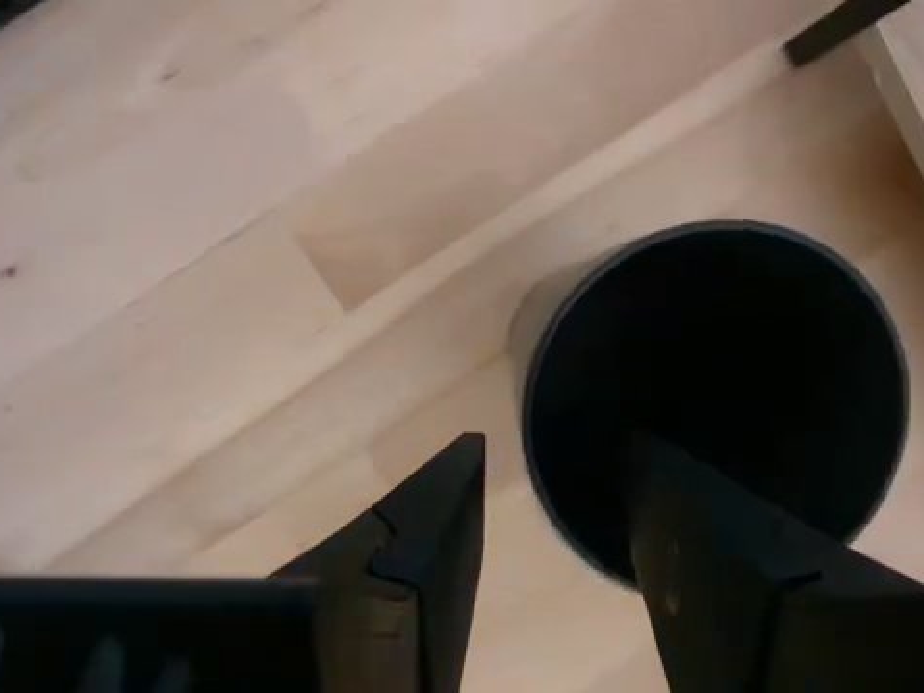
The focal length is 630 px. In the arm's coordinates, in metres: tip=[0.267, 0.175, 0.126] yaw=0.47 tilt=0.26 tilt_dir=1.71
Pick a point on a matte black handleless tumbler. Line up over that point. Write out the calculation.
Matte black handleless tumbler: at (751, 337)
Going straight down, the gripper lands at: (552, 449)
Gap right in the image: about 0.060 m
Gap up in the image: about 0.018 m
Image right, in the arm's axes = (cos(yaw), sin(yaw)) = (cos(0.47), sin(0.47)) = (0.892, 0.453)
Image up, in the arm's axes = (-sin(yaw), cos(yaw)) = (-0.453, 0.892)
Move = gap right * image right + gap up * image up = 0.060 * (0.892, 0.453) + 0.018 * (-0.453, 0.892) = (0.045, 0.043) m
Goal = tip + move = (0.267, 0.175) + (0.045, 0.043) = (0.312, 0.218) m
Distance to move = sqrt(0.045^2 + 0.043^2) = 0.062 m
Lined up already (within 0.02 m)? 0.062 >= 0.02, so no
